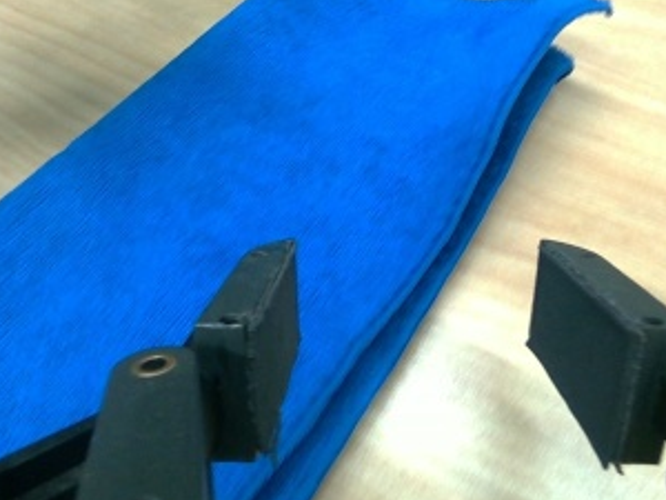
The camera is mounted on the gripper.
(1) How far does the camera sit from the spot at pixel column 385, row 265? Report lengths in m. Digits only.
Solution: 0.154
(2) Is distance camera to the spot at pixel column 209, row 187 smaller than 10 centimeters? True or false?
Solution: false
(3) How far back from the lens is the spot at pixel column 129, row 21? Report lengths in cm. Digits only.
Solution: 25.4
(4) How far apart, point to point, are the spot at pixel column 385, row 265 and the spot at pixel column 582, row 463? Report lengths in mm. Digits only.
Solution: 77
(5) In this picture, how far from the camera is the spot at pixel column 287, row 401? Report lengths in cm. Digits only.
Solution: 13.2
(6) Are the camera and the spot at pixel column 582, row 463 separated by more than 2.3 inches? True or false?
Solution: true
